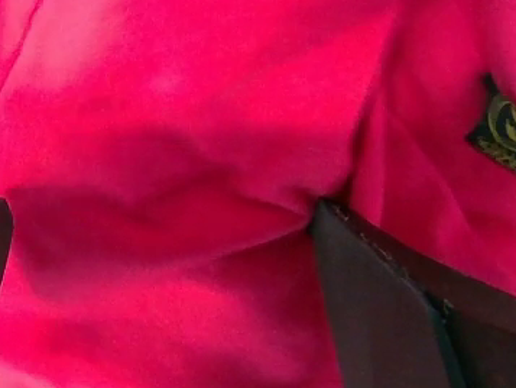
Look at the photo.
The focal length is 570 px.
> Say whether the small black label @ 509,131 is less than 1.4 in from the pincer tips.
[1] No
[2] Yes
[1]
